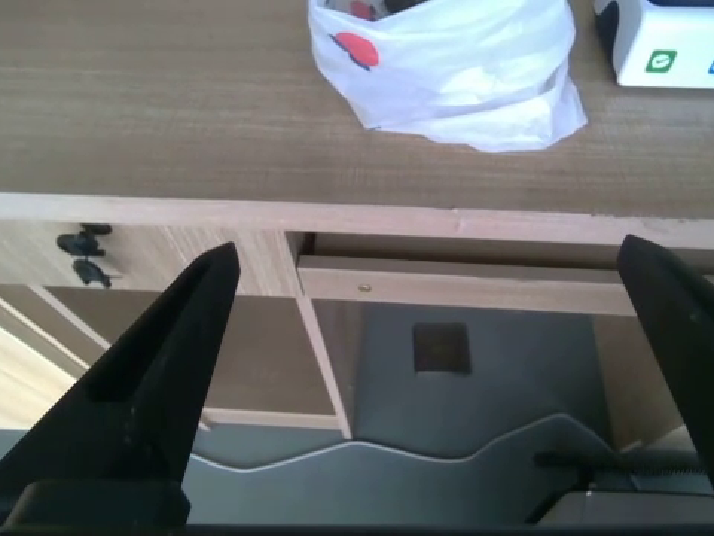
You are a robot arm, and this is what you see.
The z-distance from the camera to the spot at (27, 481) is 6.8 centimetres.
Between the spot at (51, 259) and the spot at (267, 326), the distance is 46.0 centimetres.
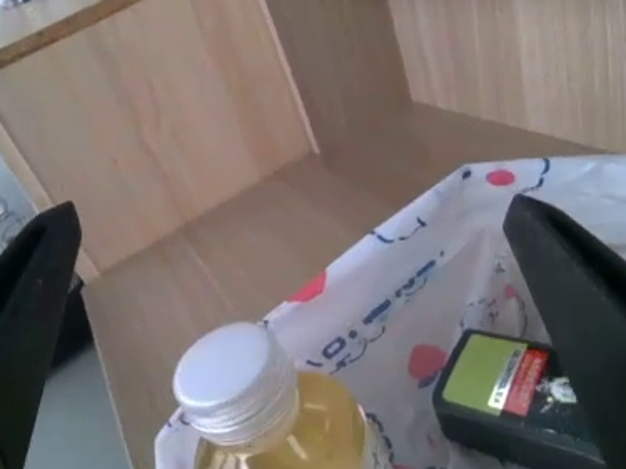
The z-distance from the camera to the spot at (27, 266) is 9.4 centimetres.
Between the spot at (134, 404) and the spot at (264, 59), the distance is 40.0 centimetres.
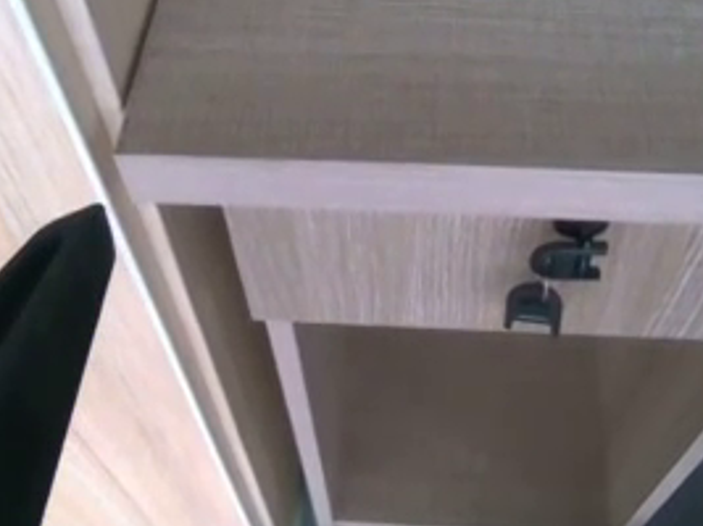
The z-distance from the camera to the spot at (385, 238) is 33.8 centimetres.
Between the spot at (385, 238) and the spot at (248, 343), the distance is 19.4 centimetres.
